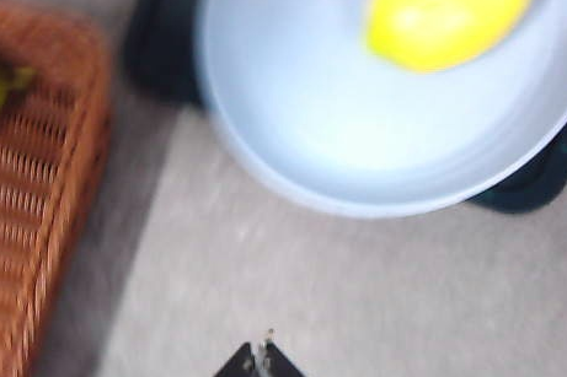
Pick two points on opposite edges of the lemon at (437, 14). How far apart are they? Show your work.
True size ≈ 6.8 cm
Edges: (369, 14), (523, 14)
Apparent size = 523 - 369 = 154 px
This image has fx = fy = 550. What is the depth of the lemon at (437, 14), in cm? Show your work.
Distance = focal length · true size / apparent size = 550 · 6.8 / 154 = 24.3 cm
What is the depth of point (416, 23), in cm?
24.3
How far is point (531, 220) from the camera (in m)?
0.281
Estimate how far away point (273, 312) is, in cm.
32.3
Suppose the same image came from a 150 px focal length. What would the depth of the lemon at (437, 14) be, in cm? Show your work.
Distance = focal length · true size / apparent size = 150 · 6.8 / 154 = 6.6 cm
